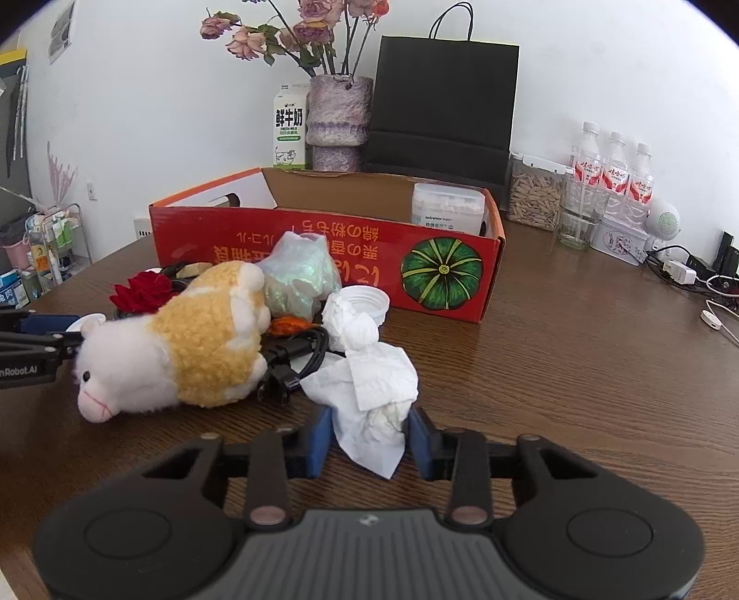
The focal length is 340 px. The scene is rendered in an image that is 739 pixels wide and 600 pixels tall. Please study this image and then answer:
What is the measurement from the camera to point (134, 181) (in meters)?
0.955

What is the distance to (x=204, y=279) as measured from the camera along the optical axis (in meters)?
0.185

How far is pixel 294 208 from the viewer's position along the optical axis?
479 mm

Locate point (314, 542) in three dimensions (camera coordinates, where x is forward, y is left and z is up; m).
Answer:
(0.048, 0.009, -0.034)

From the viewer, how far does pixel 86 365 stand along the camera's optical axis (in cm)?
13.8

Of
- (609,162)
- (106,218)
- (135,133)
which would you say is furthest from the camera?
(106,218)

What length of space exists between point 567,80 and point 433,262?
58.9 centimetres

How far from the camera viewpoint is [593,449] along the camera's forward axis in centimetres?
16.0

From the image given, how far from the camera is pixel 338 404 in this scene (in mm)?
139

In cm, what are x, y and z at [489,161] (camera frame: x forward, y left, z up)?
(50.3, -20.1, 29.0)

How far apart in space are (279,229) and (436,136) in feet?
1.358

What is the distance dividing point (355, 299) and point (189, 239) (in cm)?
17.7

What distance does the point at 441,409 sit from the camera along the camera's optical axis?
0.186 metres

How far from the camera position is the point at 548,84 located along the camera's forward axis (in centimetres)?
46.4

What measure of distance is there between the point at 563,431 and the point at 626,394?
0.080 m

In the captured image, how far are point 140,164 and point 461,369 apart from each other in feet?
4.185

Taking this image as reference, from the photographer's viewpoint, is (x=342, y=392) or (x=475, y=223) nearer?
(x=342, y=392)

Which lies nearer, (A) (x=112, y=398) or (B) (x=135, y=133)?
(A) (x=112, y=398)

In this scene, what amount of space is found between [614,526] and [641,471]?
6.31 inches

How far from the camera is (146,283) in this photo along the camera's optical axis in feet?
0.707

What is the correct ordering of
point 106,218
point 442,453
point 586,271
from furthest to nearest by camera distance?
point 106,218 → point 586,271 → point 442,453

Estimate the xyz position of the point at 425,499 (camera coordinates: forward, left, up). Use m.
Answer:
(0.138, -0.024, -0.073)

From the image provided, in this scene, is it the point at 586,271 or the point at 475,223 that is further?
the point at 586,271
